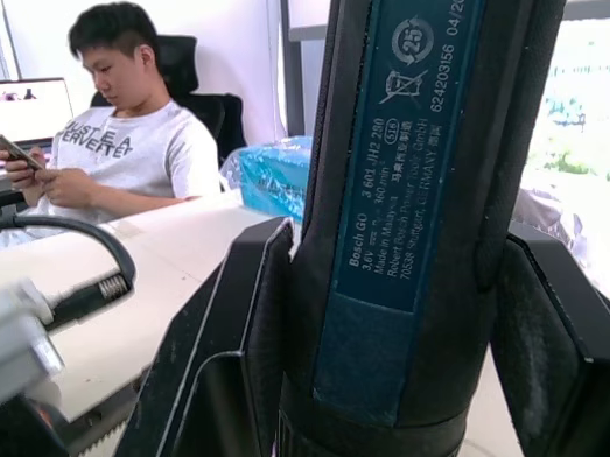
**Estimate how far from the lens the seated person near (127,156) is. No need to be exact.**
106 centimetres

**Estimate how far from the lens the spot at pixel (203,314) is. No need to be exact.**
7 centimetres

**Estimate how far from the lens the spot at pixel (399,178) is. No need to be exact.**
7 centimetres

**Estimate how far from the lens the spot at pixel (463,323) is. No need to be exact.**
8 centimetres

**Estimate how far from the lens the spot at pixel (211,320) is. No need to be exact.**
7 centimetres

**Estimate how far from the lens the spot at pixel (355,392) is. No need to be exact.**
8 centimetres

